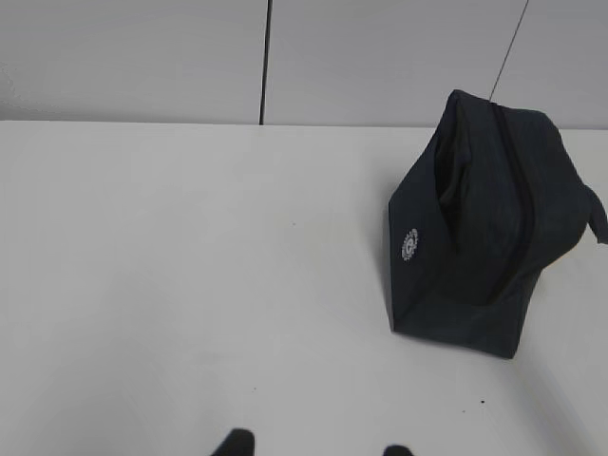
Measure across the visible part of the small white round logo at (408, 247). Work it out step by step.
Physical size ≈ 3.8 cm
Opposite edges: (404, 260), (415, 229)
Size in the image = √((415 - 404)² + (260 - 229)²) = 33 px
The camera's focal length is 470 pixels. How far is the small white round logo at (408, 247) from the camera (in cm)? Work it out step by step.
Distance = focal length · physical size / size in the image = 470 · 3.8 / 33 = 54.1 cm
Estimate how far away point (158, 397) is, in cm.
43.2
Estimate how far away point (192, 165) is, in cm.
71.0
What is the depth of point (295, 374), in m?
0.463
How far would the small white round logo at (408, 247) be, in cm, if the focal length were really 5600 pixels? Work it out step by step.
Distance = focal length · physical size / size in the image = 5600 · 3.8 / 33 = 644.8 cm
